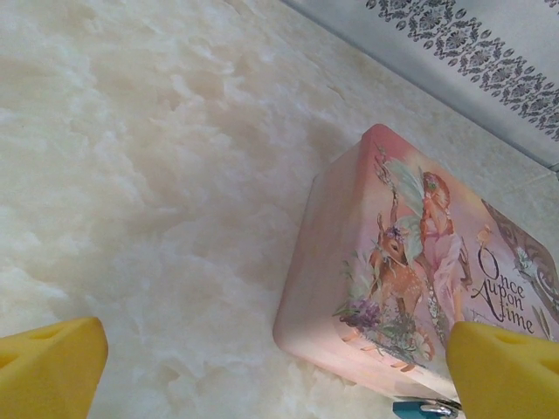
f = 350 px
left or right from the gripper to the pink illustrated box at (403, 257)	right
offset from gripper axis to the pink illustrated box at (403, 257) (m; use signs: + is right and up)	0.08, -0.05
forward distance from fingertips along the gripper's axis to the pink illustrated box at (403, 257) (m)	0.12
